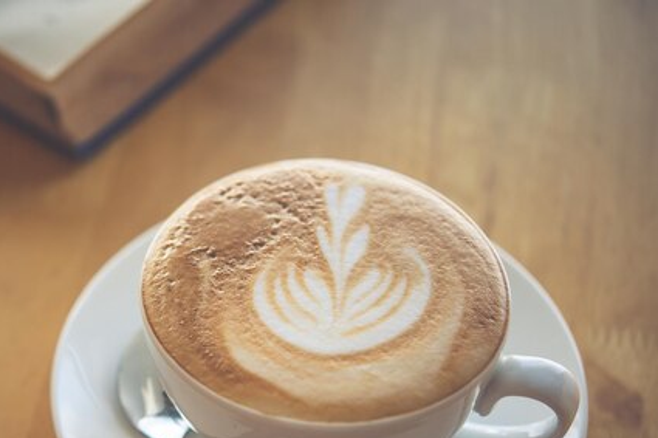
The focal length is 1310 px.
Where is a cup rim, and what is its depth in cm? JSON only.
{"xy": [322, 421], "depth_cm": 34.3}
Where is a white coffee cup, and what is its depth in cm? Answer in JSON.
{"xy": [378, 434], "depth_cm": 34.5}
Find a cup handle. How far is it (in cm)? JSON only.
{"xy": [519, 435], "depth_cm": 38.0}
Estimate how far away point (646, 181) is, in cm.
49.0
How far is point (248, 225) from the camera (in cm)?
38.3
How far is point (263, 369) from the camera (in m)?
0.35
